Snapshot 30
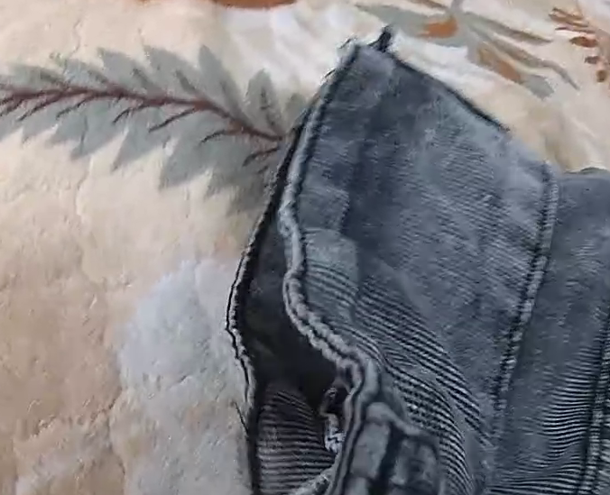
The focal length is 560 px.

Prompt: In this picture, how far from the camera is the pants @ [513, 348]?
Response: About 12.2 cm

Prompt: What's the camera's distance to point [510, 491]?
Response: About 10.8 cm

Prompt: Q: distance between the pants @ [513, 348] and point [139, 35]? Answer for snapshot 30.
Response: About 17.3 cm

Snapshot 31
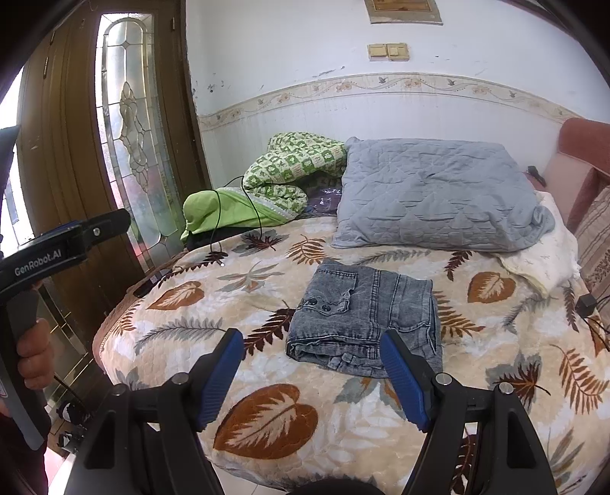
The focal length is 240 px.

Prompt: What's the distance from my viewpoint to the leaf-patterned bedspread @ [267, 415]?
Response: About 27.1 cm

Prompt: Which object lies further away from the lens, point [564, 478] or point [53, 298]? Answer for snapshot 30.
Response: Point [53, 298]

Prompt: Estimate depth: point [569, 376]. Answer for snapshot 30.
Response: About 12.2 cm

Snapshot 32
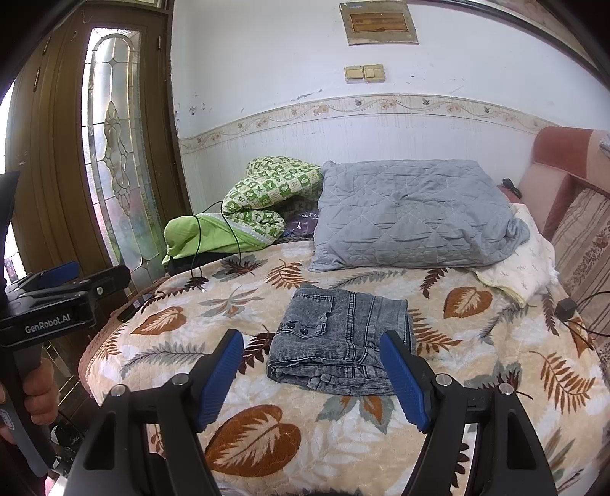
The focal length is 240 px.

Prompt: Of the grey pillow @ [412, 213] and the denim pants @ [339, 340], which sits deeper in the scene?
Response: The grey pillow

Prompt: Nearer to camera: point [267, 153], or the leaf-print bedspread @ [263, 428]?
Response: The leaf-print bedspread @ [263, 428]

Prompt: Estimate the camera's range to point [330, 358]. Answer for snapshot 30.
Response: About 10.1 cm

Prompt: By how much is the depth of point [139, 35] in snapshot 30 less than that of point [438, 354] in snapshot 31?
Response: 8.0 cm

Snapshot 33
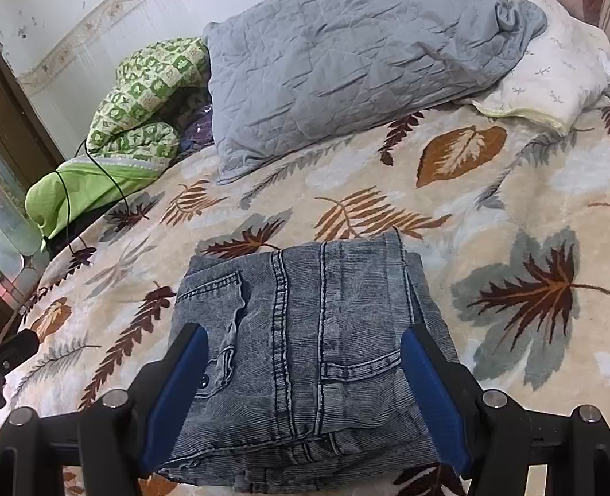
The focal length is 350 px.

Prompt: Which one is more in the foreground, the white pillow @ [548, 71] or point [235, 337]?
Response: Point [235, 337]

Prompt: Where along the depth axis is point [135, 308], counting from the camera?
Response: About 44.7 cm

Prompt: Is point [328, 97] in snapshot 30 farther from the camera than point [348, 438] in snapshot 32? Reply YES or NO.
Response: NO

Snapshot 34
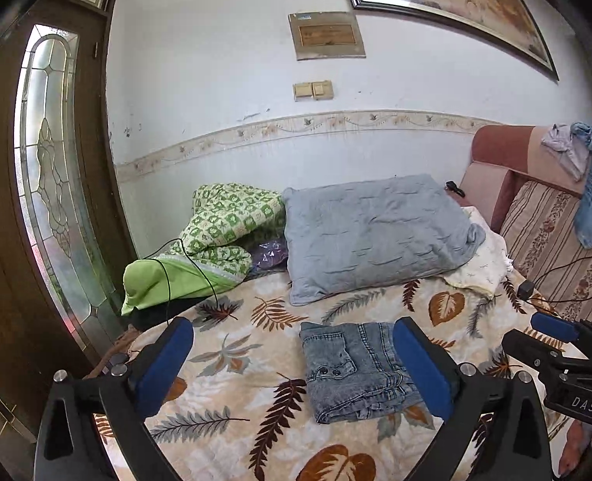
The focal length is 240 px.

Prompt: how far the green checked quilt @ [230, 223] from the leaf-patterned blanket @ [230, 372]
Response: About 46.3 cm

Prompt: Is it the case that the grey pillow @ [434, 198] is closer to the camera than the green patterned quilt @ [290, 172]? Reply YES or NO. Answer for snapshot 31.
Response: YES

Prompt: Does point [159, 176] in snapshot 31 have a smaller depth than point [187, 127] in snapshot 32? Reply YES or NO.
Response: YES

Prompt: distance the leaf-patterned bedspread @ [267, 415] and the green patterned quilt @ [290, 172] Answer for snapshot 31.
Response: About 70.1 cm

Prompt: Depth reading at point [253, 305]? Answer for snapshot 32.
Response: About 54.3 cm

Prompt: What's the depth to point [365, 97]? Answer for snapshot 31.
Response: About 78.8 cm

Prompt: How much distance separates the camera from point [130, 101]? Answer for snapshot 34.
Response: About 89.3 cm

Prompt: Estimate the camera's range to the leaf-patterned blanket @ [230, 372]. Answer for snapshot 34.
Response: About 43.4 cm

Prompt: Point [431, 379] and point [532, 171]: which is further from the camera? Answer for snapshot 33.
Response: Point [532, 171]

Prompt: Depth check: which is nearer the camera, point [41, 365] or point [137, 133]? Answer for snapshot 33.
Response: Point [41, 365]

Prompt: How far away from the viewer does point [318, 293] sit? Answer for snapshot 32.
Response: About 47.7 cm

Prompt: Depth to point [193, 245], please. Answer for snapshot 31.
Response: About 71.4 cm

